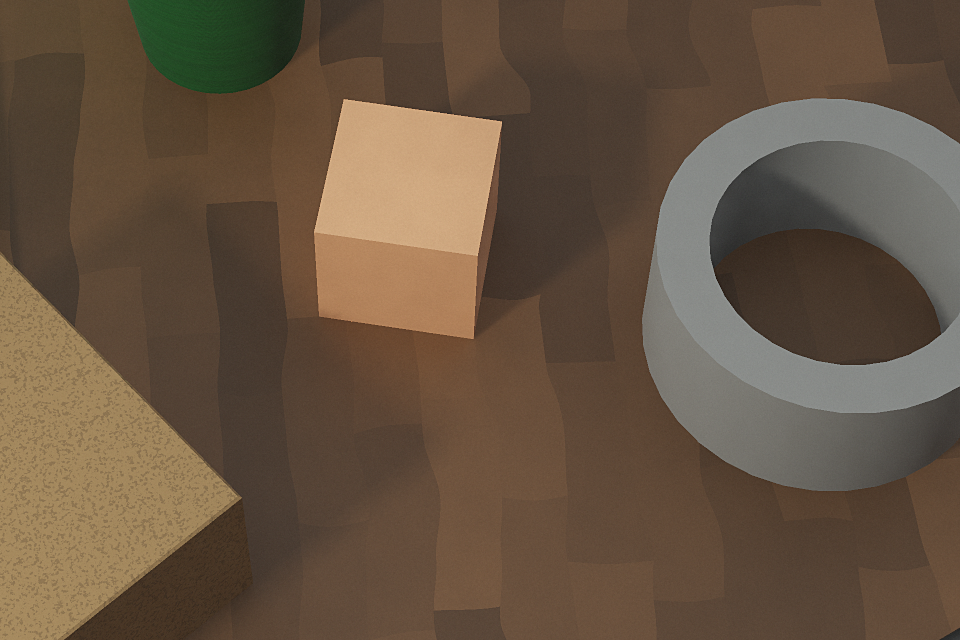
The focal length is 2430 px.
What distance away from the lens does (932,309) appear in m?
0.742

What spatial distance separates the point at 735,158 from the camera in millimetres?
710

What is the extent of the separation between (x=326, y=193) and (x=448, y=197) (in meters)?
0.035

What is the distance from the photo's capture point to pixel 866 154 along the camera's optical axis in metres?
0.717

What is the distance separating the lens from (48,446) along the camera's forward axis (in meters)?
0.647

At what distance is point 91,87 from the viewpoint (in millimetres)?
775

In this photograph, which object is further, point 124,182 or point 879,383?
point 124,182

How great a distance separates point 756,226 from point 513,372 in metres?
0.089

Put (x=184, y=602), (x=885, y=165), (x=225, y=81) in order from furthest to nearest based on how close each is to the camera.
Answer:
(x=225, y=81) > (x=885, y=165) > (x=184, y=602)

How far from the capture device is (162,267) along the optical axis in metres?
0.742

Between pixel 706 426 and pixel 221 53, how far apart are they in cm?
19.1

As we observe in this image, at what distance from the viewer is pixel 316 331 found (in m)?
0.732

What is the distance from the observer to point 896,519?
0.705 m

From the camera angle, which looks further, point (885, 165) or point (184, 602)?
point (885, 165)

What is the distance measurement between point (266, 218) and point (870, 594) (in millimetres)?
217

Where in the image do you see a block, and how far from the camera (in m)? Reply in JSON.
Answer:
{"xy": [407, 218], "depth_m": 0.697}

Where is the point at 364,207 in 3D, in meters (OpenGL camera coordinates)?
(-0.033, 0.032, -0.698)

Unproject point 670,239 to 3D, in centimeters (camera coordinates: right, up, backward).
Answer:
(5.5, 2.3, -69.5)
